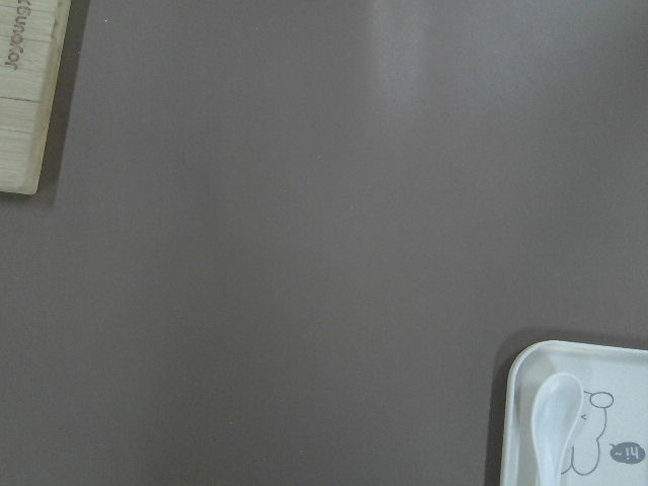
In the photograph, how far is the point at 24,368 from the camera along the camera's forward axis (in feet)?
1.080

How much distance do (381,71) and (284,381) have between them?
24.8cm

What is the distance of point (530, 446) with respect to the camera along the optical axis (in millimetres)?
341

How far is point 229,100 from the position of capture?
1.174ft

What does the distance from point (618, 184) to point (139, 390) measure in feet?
1.311

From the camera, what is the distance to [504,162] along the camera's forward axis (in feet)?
1.218

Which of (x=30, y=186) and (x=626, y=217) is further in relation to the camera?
(x=626, y=217)

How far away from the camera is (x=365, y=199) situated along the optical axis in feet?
1.180

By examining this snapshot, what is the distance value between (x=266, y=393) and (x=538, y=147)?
0.930 ft

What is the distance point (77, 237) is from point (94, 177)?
0.045 metres

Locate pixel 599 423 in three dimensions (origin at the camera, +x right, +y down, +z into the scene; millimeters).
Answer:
(209, 135, 357)

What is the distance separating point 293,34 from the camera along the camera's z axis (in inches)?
14.44

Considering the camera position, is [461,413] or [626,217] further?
[626,217]

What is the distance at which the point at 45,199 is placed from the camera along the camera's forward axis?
0.341 metres

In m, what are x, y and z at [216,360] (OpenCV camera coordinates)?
(-0.078, 0.083, 0.340)

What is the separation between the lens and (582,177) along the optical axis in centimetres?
37.5

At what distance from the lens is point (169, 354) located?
1.108 ft

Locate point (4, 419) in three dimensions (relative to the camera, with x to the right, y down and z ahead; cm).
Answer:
(-22.2, 12.1, 32.5)

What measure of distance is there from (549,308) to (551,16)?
9.38 inches

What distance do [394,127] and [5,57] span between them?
0.291 metres
